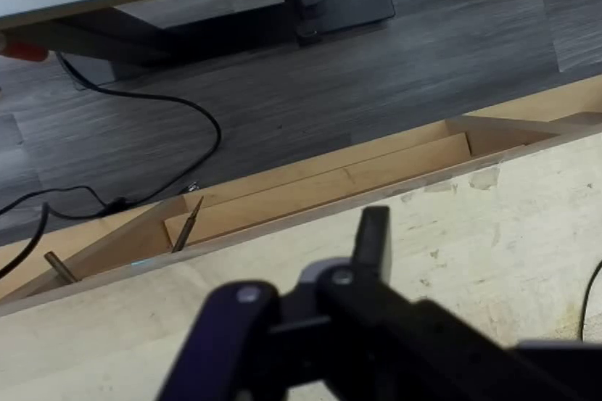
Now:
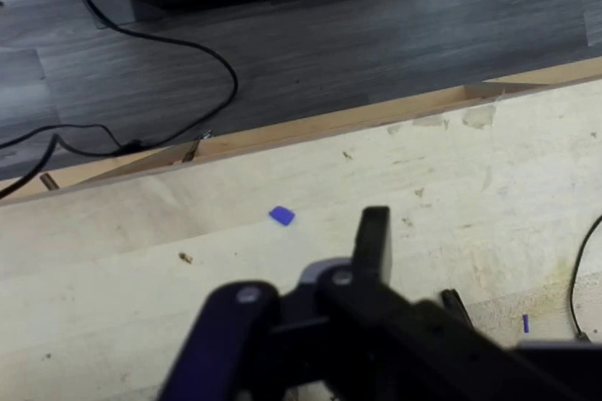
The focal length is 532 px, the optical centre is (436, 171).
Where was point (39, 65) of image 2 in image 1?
[17, 130]
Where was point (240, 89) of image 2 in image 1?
[223, 138]
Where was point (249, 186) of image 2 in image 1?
[274, 263]
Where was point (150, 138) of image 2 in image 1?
[135, 194]
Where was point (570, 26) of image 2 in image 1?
[541, 54]
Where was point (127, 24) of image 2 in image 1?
[106, 84]
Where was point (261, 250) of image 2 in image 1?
hidden
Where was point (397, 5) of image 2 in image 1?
[373, 46]
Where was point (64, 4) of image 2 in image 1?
[41, 67]
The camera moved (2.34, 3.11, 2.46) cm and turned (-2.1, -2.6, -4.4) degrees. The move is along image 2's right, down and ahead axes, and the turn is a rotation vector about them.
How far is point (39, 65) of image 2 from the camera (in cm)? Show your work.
In image 1: (17, 130)
Lens distortion: small
Without the rotation = (17, 130) rotated by (2.1, 2.6, 4.4) degrees = (58, 82)
Shift in x = 58 - 39 = 19 px
Pixels from centre = 58 - 436 = -378 px
Depth = (focal length * move right - pixels from centre * move ahead) / shift = (532 * 2.34 - (-378) * 2.46) / 19 = (1244.88 - (-929.88)) / 19 = 2174.76 / 19 = 114.5 cm
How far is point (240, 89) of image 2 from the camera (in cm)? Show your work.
In image 1: (223, 138)
Lens distortion: small
Without the rotation = (223, 138) rotated by (2.1, 2.6, 4.4) degrees = (254, 104)
Shift in y = 104 - 89 = 15 px
Pixels from centre = 104 - 171 = -67 px
Depth = (focal length * move down - pixels from centre * move ahead) / shift = (532 * 3.11 - (-67) * 2.46) / 15 = (1654.52 - (-164.82)) / 15 = 1819.34 / 15 = 121.3 cm
